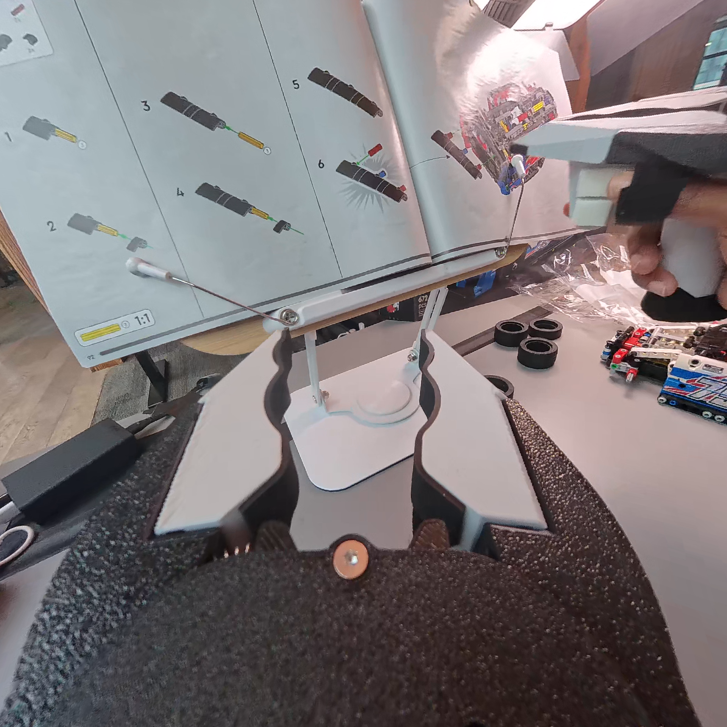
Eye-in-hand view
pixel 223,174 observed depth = 0.188 metres.
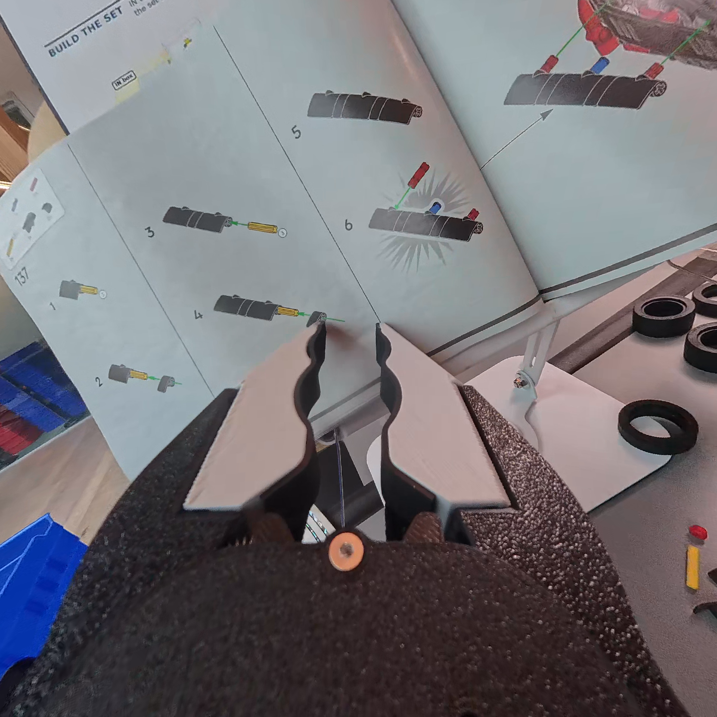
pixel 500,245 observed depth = 0.140 metres.
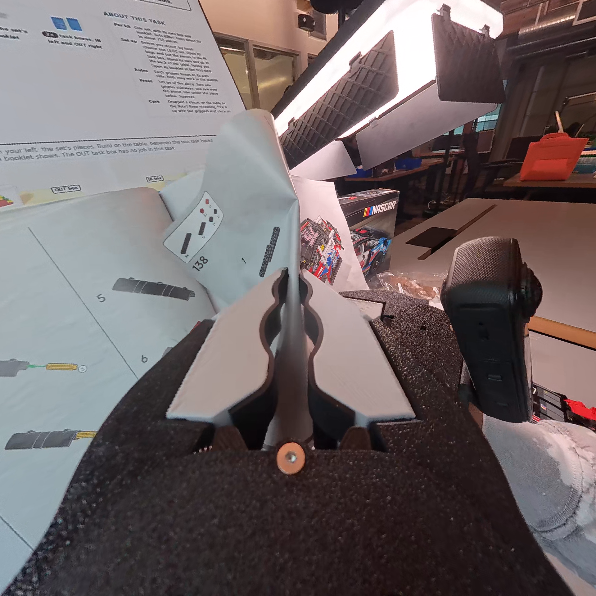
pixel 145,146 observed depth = 0.211 metres.
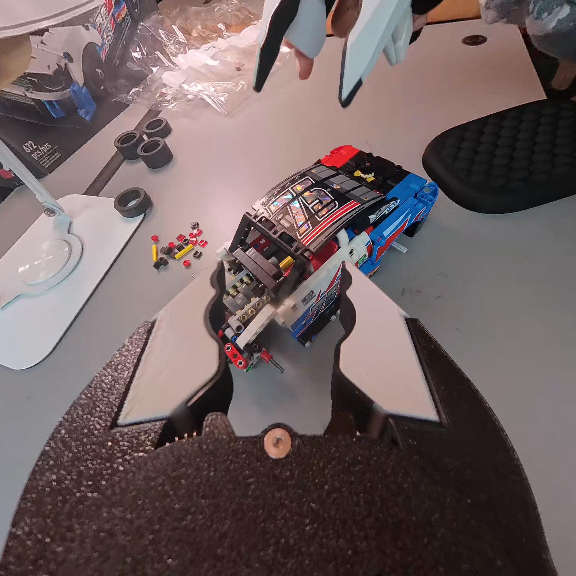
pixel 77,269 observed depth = 0.287 metres.
